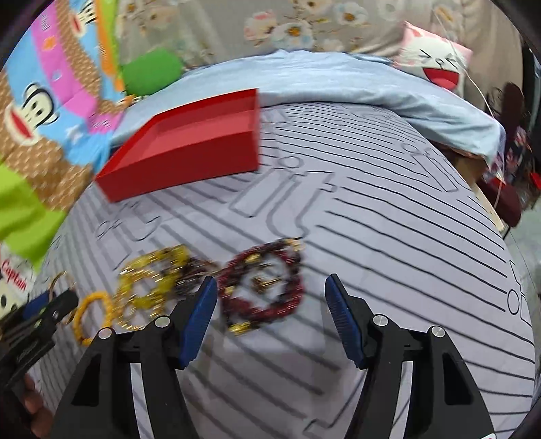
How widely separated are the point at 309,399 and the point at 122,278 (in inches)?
6.97

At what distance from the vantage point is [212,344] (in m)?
0.122

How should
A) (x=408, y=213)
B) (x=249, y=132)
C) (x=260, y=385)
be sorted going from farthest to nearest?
1. (x=249, y=132)
2. (x=408, y=213)
3. (x=260, y=385)

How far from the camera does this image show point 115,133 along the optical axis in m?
0.419

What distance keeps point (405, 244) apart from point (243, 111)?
1.252 feet

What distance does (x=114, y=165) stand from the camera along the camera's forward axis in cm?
26.5

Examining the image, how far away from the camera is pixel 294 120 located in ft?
1.084

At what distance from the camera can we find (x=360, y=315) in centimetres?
7.6

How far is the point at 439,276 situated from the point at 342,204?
111mm

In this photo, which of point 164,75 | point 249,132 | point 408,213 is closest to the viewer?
point 408,213

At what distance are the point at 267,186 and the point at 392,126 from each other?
0.849 ft

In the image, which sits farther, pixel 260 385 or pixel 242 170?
pixel 242 170

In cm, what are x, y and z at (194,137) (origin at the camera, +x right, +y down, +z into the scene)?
(-13.7, -14.9, 34.5)

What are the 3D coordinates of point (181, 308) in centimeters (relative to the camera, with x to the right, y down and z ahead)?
(-4.0, 3.9, 8.2)

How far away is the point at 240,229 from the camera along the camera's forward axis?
0.186m

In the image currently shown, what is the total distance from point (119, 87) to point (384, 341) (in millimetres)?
1107

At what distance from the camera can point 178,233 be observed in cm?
19.4

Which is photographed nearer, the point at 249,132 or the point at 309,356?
the point at 309,356

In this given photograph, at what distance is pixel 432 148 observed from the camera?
0.796ft

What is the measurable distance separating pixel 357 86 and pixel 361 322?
0.487 meters

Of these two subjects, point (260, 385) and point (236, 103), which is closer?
point (260, 385)

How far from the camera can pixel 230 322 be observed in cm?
13.1

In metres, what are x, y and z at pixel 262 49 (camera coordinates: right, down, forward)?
(-0.045, -0.917, 0.863)
